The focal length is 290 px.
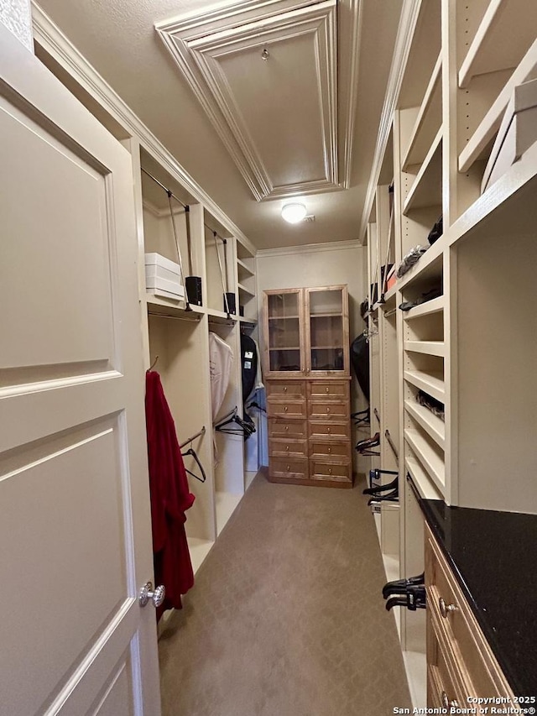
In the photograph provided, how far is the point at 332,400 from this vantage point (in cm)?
310

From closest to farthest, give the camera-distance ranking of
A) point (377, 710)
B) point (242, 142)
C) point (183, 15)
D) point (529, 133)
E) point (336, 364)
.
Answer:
1. point (529, 133)
2. point (183, 15)
3. point (377, 710)
4. point (242, 142)
5. point (336, 364)

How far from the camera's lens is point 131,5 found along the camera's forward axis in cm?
96

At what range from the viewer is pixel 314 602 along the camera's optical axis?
177cm

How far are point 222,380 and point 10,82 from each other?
2242mm

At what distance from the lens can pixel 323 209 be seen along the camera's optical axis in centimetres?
254

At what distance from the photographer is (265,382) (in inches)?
128

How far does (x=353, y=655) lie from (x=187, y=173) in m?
2.86

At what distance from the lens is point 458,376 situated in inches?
32.5

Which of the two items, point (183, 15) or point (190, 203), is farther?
point (190, 203)

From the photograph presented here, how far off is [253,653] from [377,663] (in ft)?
1.98

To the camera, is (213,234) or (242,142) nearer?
(242,142)

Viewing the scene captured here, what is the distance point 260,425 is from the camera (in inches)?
145

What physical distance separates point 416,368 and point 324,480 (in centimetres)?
211

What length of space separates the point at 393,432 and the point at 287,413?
56.7 inches

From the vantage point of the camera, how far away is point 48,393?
55cm

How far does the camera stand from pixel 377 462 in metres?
2.59

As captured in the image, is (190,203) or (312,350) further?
(312,350)

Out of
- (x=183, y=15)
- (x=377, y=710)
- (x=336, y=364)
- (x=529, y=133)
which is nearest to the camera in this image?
(x=529, y=133)

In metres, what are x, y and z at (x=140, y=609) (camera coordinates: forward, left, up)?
(0.85, 0.37, -0.73)

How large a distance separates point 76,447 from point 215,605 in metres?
1.73

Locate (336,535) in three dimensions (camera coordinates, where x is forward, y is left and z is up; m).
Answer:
(2.38, -0.55, -1.43)

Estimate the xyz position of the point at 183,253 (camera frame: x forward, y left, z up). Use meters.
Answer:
(2.12, 0.62, 0.75)
